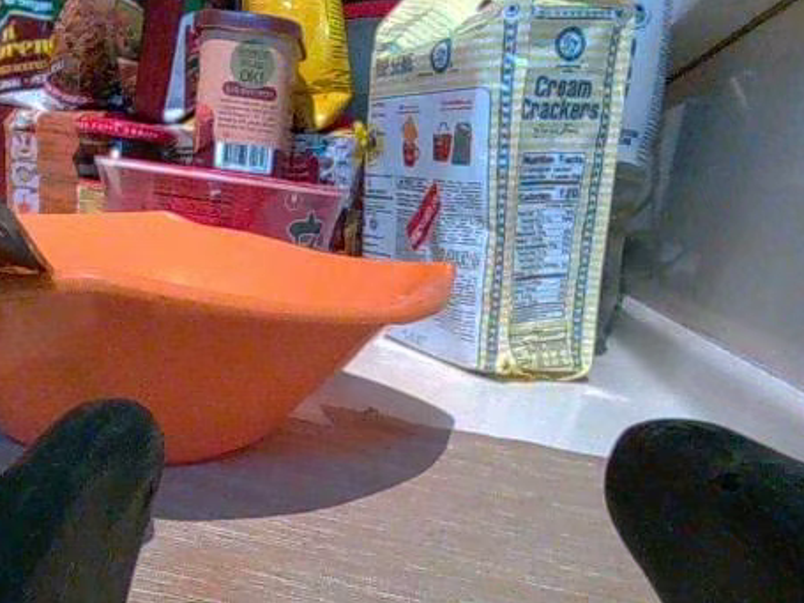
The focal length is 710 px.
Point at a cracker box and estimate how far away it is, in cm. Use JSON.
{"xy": [518, 177], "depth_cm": 33.1}
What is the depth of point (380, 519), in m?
0.187
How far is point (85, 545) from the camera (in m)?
0.075
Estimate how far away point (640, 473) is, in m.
0.094
